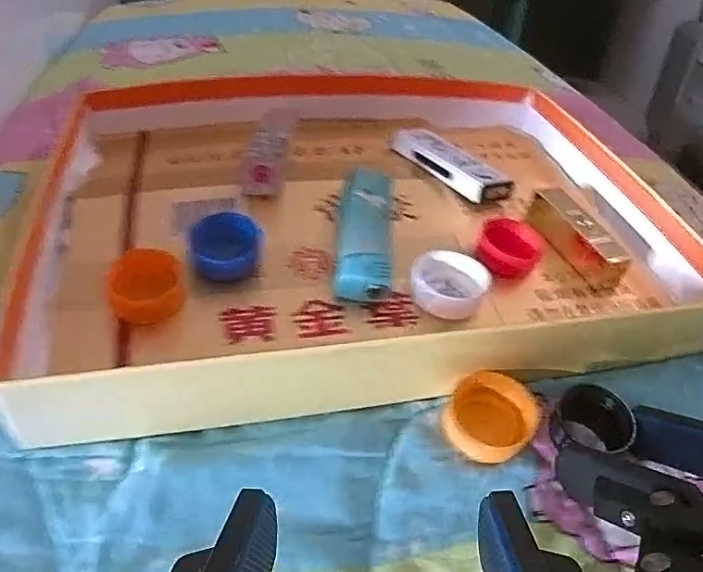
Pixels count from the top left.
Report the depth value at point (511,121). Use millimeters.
approximately 383 mm
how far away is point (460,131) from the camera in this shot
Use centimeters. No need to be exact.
approximately 37 cm
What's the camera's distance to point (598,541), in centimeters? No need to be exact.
approximately 16 cm
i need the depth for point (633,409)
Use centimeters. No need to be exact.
approximately 18 cm
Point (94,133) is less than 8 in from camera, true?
no
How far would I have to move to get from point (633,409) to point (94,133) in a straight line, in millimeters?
approximately 323 mm
